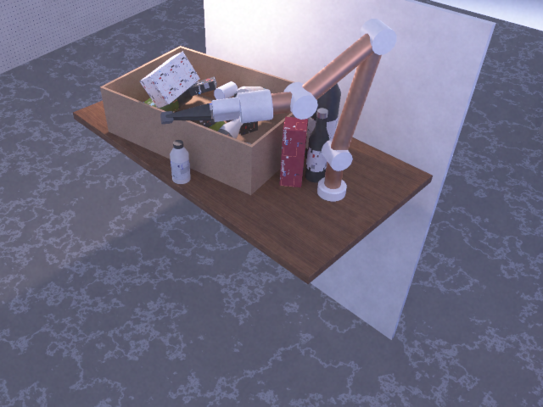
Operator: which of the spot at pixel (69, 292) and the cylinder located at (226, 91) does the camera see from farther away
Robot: The spot at pixel (69, 292) is the farther one.
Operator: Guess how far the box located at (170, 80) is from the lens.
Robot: The depth is 1.63 m.
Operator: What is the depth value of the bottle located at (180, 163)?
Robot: Roughly 1.49 m from the viewpoint.
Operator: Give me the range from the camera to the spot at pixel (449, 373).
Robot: About 2.14 m from the camera.
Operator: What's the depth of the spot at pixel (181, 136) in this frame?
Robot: The camera is 1.54 m from the spot at pixel (181, 136).
